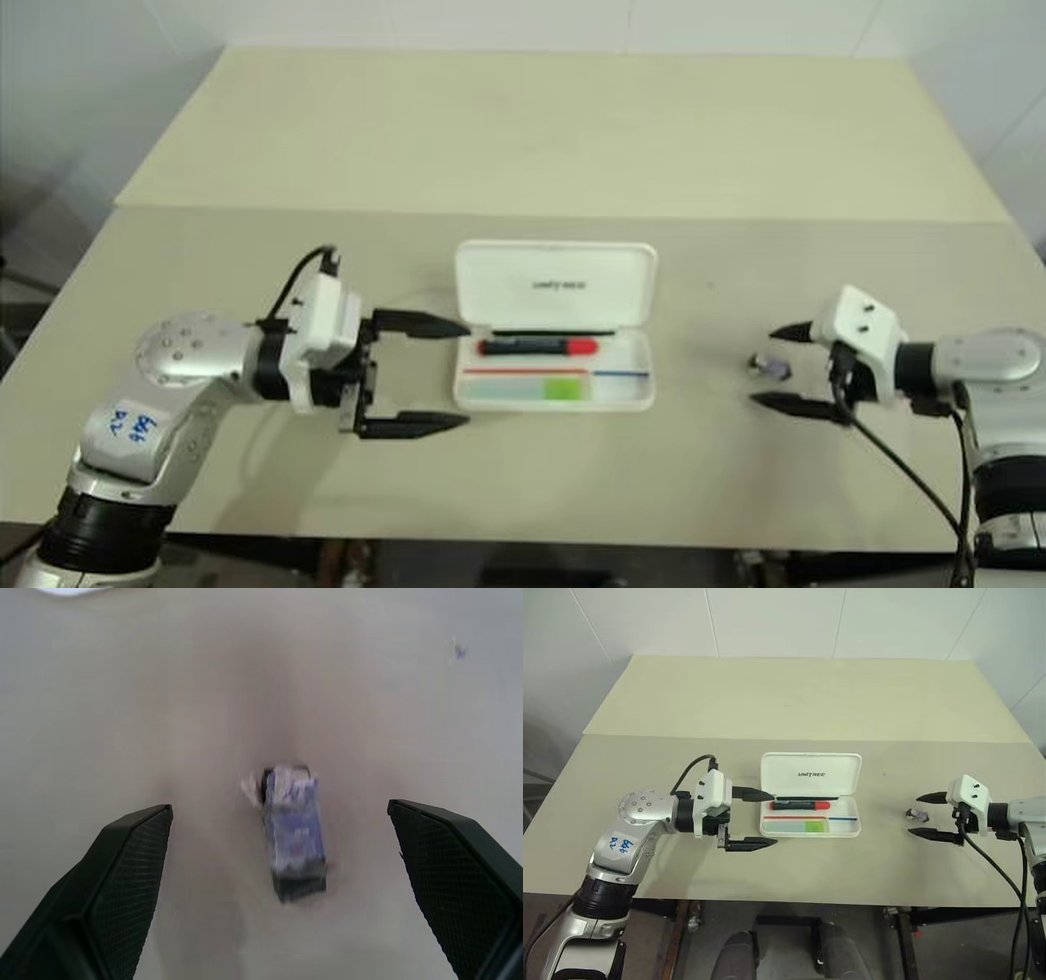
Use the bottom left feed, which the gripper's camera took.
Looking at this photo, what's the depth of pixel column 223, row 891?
About 107mm from the camera.
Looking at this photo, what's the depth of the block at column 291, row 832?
About 105mm from the camera.
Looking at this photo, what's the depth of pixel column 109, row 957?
About 60mm from the camera.
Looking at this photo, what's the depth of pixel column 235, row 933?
About 104mm from the camera.
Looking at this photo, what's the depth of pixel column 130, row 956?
About 69mm from the camera.
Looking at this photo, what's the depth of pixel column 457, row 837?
About 70mm from the camera.
